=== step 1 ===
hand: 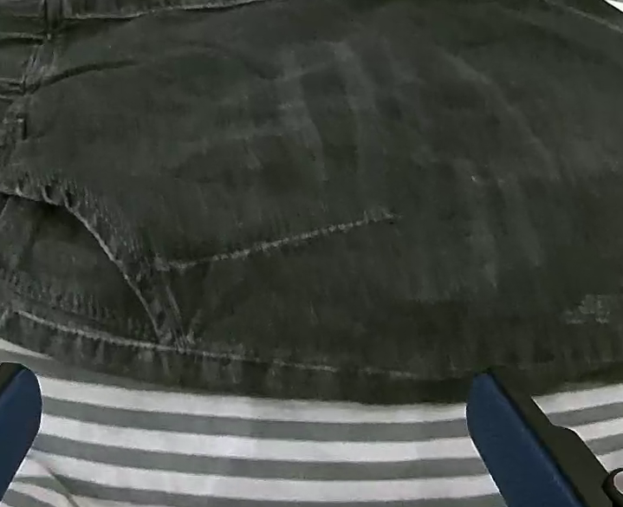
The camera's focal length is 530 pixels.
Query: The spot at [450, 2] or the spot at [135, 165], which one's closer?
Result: spot at [135, 165]
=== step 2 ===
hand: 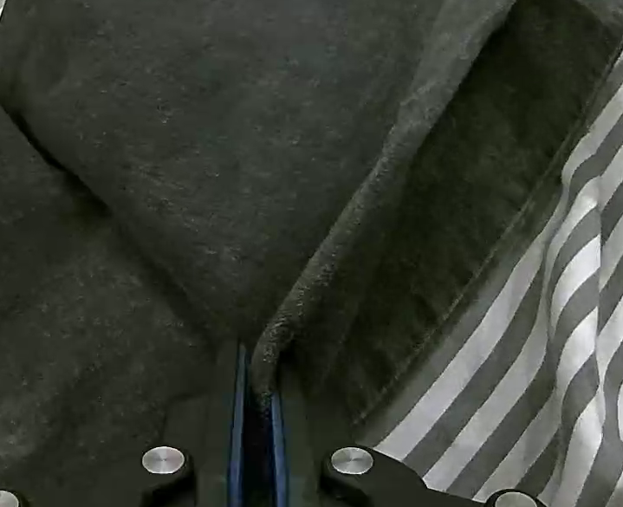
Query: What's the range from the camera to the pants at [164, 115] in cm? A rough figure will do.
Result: 14
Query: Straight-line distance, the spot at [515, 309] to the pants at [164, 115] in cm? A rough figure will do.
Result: 12
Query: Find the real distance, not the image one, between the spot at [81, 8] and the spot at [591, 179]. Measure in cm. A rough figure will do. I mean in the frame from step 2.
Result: 19
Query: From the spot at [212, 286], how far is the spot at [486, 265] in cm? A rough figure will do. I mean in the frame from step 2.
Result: 8
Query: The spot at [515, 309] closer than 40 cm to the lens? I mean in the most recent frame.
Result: yes
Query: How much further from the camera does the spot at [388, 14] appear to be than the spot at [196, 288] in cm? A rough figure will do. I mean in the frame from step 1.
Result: 6
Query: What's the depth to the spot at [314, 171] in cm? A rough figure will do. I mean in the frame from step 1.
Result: 23
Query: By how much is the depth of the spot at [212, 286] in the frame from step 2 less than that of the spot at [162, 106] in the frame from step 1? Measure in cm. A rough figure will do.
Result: 11
